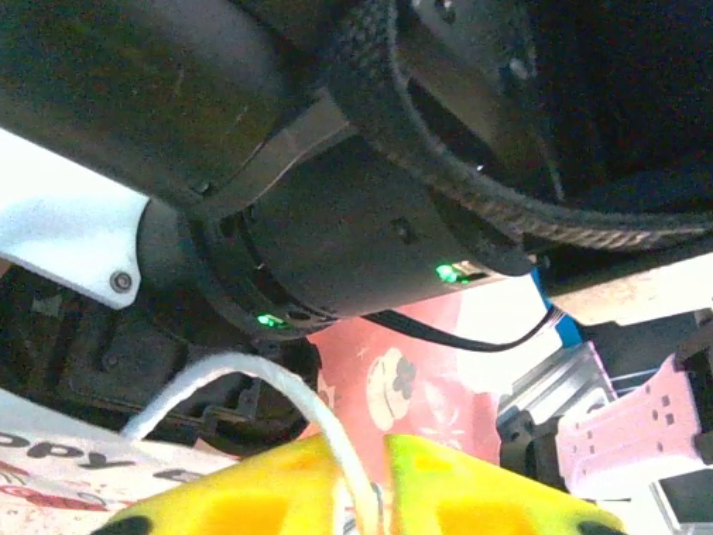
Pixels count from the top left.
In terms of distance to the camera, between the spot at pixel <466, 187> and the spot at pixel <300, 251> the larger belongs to the spot at pixel <300, 251>.
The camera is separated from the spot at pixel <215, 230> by 13.1 cm.
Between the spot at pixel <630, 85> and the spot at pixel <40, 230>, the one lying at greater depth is the spot at pixel <40, 230>.
